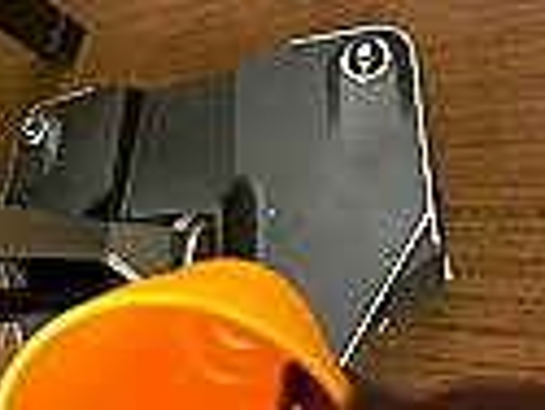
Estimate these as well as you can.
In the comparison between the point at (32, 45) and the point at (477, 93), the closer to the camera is the point at (477, 93).
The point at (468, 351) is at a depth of 0.520 meters.
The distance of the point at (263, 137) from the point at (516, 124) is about 0.346 meters.
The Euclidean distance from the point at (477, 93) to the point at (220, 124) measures 0.359 meters.
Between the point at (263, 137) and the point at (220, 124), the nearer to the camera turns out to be the point at (263, 137).
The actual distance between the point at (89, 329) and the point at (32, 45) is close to 1.004 meters.
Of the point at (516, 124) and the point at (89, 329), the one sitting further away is the point at (516, 124).
